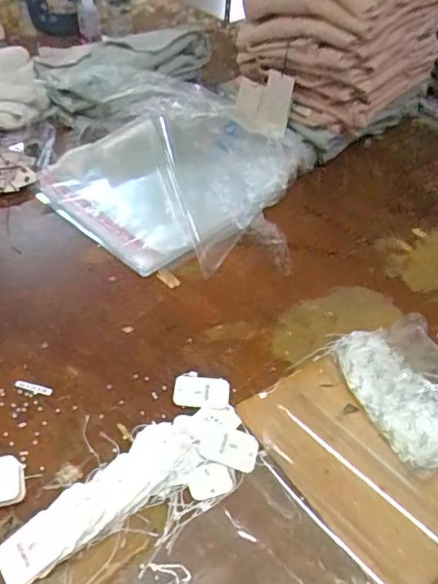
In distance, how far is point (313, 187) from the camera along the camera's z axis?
0.955 m

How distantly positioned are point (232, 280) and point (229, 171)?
0.215 meters

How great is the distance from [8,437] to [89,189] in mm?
459

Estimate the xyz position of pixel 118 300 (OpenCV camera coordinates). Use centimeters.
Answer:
(-14.7, 1.4, 78.7)

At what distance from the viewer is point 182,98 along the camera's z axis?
3.246 feet

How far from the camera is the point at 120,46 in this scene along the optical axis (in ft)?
3.538

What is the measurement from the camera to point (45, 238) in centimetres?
86.4

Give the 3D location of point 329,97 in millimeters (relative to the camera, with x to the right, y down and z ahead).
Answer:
(182, -317, 923)

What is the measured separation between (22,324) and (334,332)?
1.440 ft

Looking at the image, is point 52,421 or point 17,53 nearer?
point 52,421

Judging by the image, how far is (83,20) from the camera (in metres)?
1.267

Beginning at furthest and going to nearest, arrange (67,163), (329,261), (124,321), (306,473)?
1. (67,163)
2. (329,261)
3. (124,321)
4. (306,473)

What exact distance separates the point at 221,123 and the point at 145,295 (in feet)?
1.174

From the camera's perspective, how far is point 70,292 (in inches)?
31.19

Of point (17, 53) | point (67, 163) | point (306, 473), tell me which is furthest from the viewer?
point (17, 53)

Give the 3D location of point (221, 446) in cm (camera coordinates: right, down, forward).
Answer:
(0.2, 18.4, 62.1)

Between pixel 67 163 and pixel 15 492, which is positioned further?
pixel 67 163

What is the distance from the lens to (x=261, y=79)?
1022 millimetres

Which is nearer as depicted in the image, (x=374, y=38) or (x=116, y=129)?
(x=374, y=38)

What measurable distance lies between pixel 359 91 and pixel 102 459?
69.4 centimetres

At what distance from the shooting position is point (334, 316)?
783 mm

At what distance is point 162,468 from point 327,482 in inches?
7.57

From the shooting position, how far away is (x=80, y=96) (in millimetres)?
981
